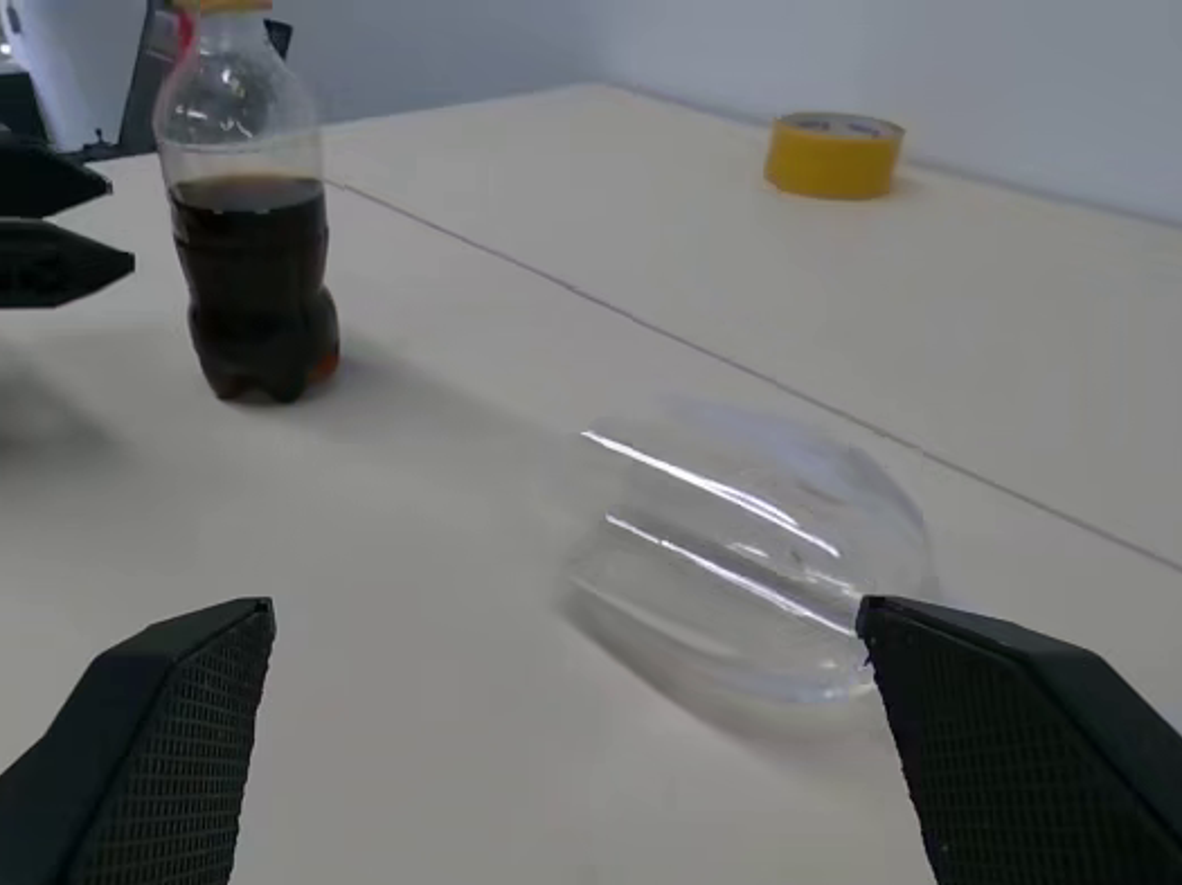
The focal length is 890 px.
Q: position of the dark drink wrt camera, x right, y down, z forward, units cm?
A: (-8.5, -11.2, 31.5)
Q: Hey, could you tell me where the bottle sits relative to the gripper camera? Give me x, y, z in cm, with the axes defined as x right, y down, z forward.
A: (-8.6, -14.4, 29.8)
